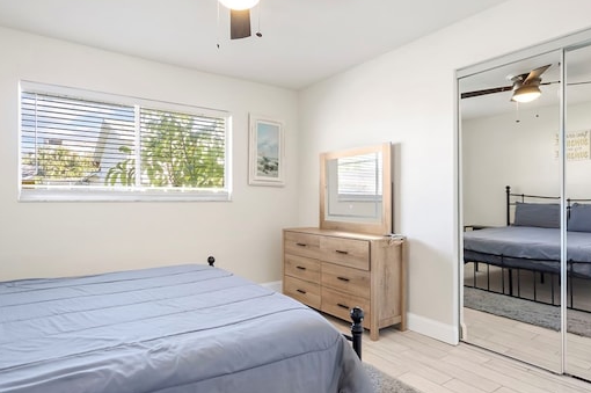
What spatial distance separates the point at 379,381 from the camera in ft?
7.33

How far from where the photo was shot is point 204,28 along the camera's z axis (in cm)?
273

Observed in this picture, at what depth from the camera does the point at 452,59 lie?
2898 mm

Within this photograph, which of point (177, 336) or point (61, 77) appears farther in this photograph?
point (61, 77)

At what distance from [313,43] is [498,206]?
205 centimetres

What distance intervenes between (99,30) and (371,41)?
2304mm

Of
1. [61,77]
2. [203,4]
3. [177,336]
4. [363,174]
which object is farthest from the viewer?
[363,174]

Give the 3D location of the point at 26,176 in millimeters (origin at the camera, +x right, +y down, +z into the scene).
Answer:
(-2257, -164, 2718)

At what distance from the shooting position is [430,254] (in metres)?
3.03

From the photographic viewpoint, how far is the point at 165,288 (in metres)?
2.12

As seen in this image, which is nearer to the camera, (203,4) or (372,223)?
(203,4)

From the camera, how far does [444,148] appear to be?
294 centimetres

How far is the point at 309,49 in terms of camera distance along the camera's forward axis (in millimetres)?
3200

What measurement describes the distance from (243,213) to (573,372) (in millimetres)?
3025

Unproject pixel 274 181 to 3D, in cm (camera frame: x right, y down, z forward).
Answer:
(-27, -18, 420)

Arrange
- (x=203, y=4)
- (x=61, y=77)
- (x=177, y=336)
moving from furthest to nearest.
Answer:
(x=61, y=77) > (x=203, y=4) > (x=177, y=336)

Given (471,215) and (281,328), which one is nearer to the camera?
(281,328)

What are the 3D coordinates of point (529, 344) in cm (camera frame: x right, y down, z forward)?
(170, 109, 264)

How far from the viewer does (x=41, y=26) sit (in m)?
2.59

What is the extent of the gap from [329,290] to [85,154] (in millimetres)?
2610

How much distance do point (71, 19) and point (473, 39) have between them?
309 cm

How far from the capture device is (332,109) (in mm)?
3991

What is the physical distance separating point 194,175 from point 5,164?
1623 millimetres
